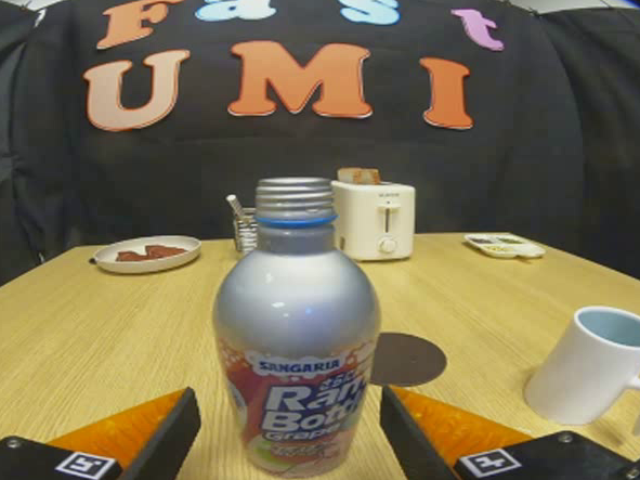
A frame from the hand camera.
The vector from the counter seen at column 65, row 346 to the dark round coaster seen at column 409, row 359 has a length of 0.300 m.
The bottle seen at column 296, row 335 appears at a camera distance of 0.110 m.
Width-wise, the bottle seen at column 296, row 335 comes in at 0.057 m.
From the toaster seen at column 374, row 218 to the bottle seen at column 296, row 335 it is 0.448 m.
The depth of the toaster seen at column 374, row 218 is 0.519 m.
